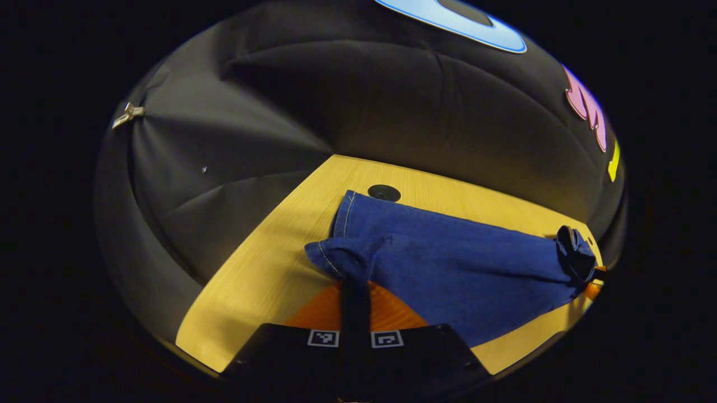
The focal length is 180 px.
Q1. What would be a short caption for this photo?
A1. Gripper holding blue fabric over a wooden table

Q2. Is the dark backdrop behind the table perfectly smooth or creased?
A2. Creased

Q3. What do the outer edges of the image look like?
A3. Black, around a rounded fisheye view

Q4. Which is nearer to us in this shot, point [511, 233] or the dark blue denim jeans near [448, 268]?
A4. The dark blue denim jeans near [448, 268]

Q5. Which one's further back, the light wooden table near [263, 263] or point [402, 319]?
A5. The light wooden table near [263, 263]

